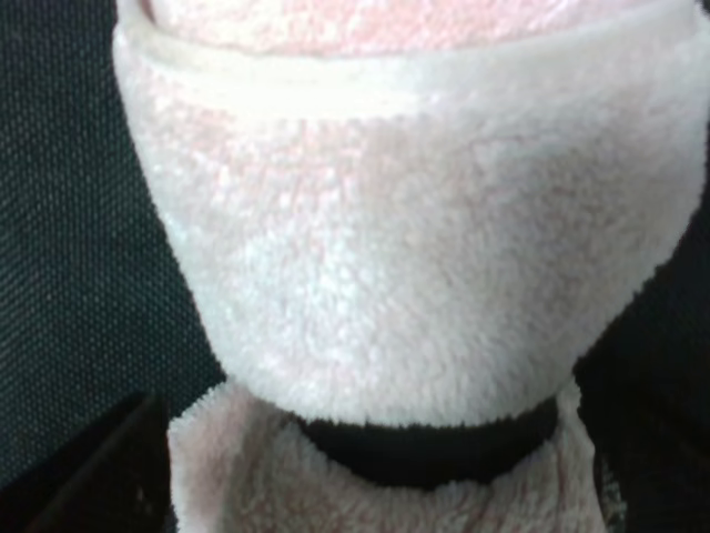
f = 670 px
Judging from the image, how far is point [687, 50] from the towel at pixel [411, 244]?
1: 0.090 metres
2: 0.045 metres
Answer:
2: 0.045 metres
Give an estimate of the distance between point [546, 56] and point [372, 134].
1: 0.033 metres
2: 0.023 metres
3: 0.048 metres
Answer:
2: 0.023 metres
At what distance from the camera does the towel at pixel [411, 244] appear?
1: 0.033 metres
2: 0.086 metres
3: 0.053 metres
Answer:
2: 0.086 metres
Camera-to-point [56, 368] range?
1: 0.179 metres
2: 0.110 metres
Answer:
1: 0.179 metres
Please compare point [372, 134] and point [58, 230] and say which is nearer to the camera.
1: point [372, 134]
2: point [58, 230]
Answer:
1: point [372, 134]
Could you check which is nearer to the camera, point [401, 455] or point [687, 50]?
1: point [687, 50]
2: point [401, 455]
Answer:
1: point [687, 50]
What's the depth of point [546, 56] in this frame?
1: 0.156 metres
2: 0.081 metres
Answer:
2: 0.081 metres
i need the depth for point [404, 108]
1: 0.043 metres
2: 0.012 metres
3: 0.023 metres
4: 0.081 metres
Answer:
4: 0.081 metres
